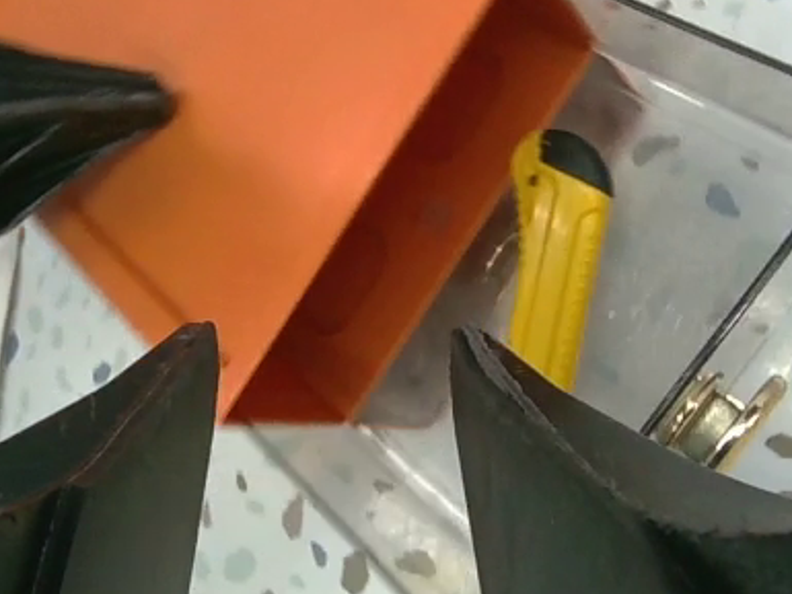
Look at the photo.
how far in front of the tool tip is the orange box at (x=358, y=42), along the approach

11.6 centimeters

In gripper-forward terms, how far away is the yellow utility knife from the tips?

9.3 centimeters

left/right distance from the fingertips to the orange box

right 0.8 centimeters

